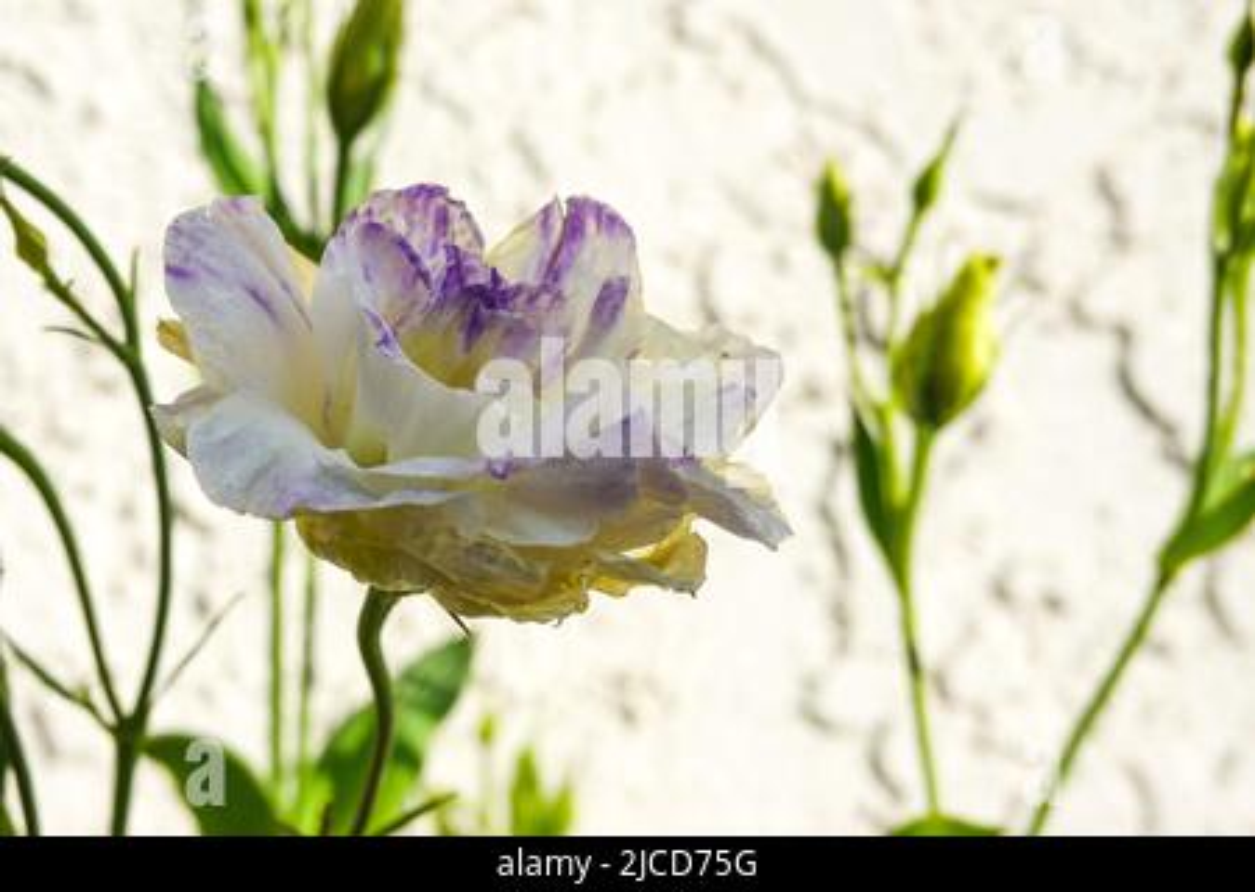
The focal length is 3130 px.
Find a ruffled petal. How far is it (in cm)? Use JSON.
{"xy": [297, 466], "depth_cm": 32.6}
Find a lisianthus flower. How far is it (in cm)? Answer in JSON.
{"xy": [414, 405], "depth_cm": 33.9}
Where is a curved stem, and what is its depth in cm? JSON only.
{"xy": [913, 620], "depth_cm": 50.5}
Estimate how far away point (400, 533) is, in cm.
33.3
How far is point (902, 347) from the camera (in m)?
0.48
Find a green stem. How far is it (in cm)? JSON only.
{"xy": [1195, 505], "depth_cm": 49.6}
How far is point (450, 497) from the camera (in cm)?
32.7
